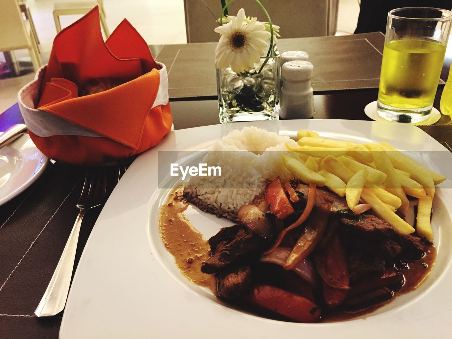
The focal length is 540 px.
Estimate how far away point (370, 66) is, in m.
0.749
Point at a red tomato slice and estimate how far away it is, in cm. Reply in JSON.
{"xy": [285, 303], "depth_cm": 39.7}
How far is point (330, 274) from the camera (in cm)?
40.9
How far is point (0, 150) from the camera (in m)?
0.560
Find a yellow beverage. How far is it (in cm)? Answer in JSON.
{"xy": [411, 73], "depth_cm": 58.5}
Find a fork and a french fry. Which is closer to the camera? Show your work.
Fork: at (68, 253), depth: about 42.8 cm
French fry: at (335, 143), depth: about 50.2 cm
Compare the depths: 42.8 < 50.2
Answer: fork
